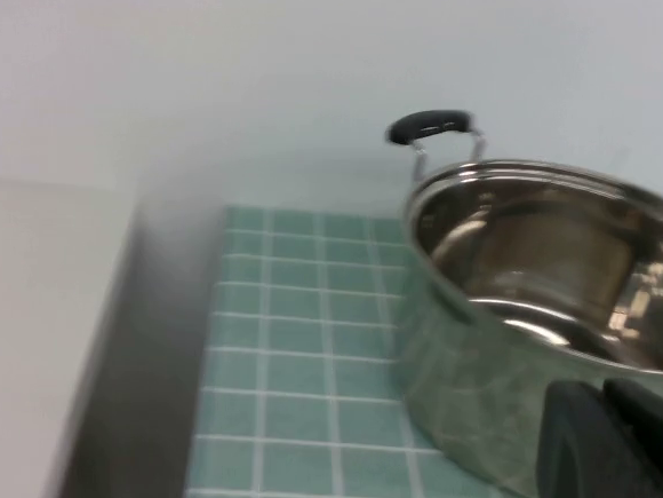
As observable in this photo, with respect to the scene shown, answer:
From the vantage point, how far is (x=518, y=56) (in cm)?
59.5

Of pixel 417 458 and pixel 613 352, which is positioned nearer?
pixel 417 458

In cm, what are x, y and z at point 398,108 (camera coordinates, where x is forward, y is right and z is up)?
(61.5, 5.9, 12.5)

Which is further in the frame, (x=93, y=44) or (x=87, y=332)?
(x=93, y=44)

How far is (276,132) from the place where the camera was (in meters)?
0.622

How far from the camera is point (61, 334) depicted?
49.4 cm

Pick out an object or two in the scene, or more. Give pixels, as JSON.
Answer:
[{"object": "pot", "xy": [514, 316]}]

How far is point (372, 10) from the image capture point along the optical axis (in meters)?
0.566

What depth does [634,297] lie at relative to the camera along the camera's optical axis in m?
0.520

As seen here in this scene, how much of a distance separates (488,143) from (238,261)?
255 mm

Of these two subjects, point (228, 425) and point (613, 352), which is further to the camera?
point (613, 352)

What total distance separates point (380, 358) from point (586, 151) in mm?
302

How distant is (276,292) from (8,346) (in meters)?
0.197

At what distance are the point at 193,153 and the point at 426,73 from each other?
220 millimetres

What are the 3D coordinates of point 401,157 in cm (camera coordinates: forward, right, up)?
(64.2, 6.5, 8.5)

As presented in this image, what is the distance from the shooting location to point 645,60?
60.2 cm

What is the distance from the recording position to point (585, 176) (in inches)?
20.71

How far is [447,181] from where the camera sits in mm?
505
